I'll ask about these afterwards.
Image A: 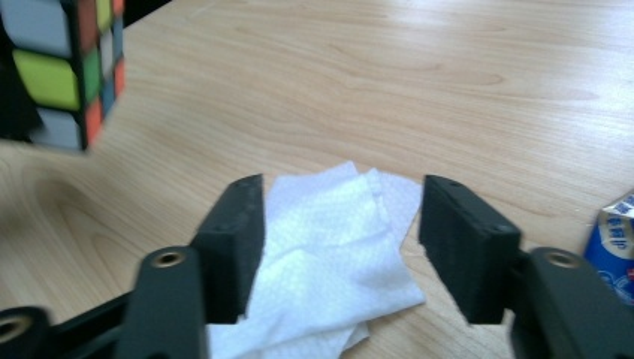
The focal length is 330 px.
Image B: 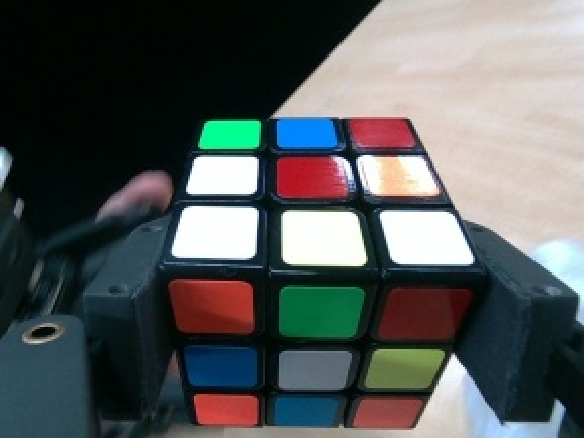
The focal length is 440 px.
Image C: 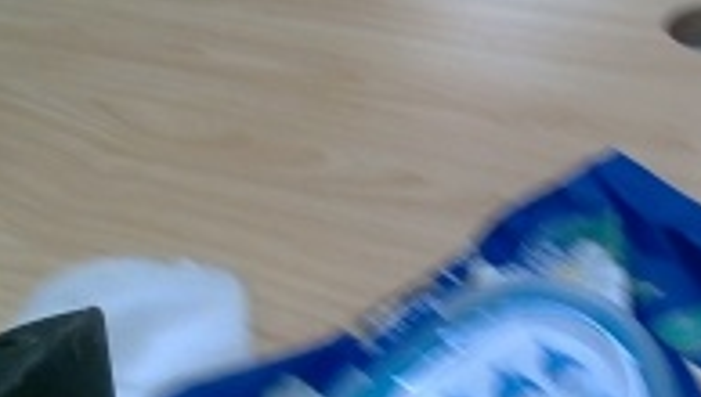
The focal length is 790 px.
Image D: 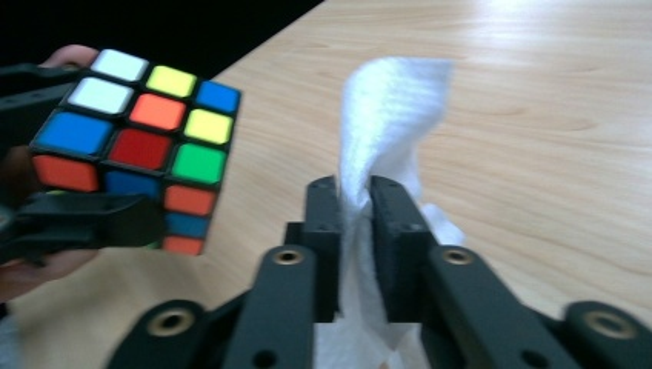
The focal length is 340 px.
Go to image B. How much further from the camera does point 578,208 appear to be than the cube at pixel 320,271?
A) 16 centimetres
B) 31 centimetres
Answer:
A
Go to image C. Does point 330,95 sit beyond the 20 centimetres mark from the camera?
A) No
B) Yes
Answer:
B
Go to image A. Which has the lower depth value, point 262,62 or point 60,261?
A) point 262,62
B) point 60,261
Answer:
B
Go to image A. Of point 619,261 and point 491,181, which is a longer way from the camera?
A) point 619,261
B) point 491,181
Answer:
B
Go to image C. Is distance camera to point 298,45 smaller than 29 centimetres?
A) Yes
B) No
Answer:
B
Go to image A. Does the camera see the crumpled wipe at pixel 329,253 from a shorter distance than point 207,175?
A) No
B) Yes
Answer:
B
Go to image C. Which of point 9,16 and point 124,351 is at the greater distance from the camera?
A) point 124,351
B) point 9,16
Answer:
B
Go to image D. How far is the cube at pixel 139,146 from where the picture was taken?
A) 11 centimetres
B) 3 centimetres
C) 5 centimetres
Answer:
A
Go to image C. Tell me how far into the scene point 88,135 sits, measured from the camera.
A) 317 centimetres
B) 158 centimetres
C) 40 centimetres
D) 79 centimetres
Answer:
C
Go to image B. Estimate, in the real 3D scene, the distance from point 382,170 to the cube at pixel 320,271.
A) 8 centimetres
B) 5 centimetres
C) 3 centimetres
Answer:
C
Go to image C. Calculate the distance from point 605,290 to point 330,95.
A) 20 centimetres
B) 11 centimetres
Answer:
A
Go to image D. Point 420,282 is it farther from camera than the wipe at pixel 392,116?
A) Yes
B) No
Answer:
B
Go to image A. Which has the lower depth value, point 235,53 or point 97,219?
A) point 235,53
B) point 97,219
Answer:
B
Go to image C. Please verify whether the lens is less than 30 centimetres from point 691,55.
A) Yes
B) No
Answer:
B
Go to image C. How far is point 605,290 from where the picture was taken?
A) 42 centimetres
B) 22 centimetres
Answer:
B
